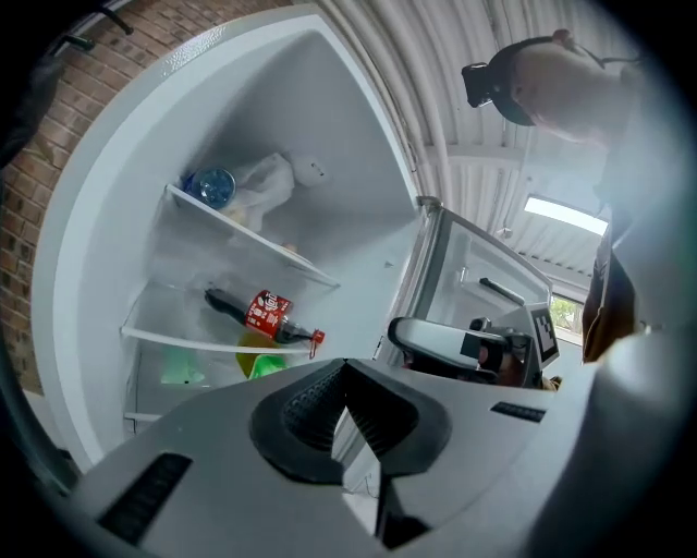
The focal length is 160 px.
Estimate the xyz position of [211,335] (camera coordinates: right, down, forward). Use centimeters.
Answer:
(-43.0, 17.9, 42.5)

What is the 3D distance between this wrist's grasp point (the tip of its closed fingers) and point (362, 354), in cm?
27.6

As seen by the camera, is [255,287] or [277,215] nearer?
[255,287]

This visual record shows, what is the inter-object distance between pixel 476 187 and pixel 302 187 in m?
1.66

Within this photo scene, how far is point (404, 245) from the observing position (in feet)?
1.26

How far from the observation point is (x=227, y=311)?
34.8 cm

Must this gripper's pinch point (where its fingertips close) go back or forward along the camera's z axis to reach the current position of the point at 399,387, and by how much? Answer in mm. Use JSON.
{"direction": "back", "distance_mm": 43}

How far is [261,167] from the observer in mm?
279

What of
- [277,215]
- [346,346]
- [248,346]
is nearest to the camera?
[346,346]

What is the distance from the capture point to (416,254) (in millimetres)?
361

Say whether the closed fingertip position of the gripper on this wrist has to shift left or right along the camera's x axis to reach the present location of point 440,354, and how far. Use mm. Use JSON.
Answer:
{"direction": "right", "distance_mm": 61}

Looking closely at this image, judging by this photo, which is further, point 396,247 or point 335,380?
point 396,247

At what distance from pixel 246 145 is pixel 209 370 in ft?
2.03

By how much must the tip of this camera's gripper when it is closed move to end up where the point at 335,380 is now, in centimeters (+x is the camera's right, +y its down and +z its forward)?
(-1.4, 0.8, -2.0)

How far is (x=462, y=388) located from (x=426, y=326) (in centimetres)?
5.8

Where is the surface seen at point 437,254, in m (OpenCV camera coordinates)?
(0.200, -0.055, 0.331)

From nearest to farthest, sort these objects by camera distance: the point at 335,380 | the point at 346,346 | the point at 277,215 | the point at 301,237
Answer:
the point at 335,380 < the point at 346,346 < the point at 277,215 < the point at 301,237

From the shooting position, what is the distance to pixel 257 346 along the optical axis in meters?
0.44

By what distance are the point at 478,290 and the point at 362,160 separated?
0.36 meters

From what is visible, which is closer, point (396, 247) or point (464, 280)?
point (464, 280)

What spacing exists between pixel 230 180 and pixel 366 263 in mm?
343

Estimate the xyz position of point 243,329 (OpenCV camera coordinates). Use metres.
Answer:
(-0.344, 0.169, 0.486)

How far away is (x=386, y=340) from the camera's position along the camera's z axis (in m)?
0.34

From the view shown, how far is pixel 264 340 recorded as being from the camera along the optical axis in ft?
1.46

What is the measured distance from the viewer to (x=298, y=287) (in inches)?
20.96

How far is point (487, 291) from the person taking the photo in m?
0.30

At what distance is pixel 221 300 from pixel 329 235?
36.8cm
